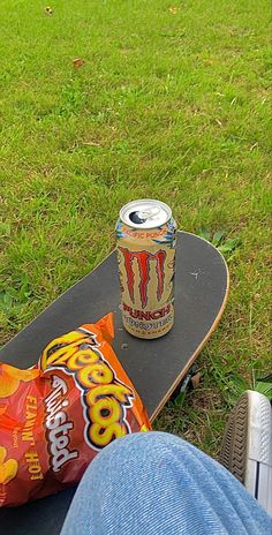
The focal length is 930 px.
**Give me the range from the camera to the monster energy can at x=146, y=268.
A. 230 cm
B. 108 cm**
B. 108 cm

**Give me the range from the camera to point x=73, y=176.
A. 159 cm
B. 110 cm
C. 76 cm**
A. 159 cm

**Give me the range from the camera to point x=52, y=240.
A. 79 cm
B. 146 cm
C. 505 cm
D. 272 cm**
B. 146 cm

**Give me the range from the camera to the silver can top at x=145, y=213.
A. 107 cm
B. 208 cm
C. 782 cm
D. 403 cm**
A. 107 cm

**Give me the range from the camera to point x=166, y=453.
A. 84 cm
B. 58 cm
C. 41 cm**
A. 84 cm

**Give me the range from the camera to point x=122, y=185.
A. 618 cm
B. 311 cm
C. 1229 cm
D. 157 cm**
D. 157 cm

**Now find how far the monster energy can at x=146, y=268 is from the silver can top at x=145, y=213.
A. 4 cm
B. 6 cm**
B. 6 cm

